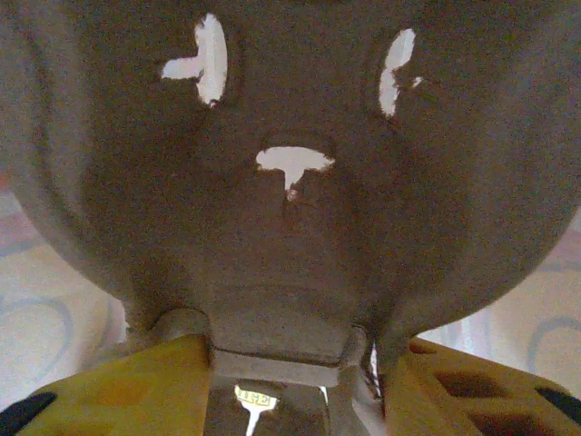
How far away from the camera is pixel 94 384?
0.067m

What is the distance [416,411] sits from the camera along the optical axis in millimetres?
66

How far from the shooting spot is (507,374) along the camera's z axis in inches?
2.64

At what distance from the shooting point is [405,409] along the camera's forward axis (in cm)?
7.2

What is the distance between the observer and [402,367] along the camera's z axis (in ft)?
0.239

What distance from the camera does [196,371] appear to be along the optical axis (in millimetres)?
81

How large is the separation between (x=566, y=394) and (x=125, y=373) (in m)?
0.081

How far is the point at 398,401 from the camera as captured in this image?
76 millimetres

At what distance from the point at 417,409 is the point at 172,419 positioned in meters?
0.045

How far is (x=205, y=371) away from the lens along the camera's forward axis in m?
0.088

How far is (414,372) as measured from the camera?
0.225 ft

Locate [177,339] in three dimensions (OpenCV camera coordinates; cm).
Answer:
(-2.6, 2.9, 8.6)

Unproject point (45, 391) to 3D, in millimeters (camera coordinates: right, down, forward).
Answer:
(-44, 32, 65)

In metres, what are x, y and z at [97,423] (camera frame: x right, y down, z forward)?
(-0.031, 0.033, 0.058)

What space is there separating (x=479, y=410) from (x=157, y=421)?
0.053m

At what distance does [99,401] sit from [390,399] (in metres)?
0.061
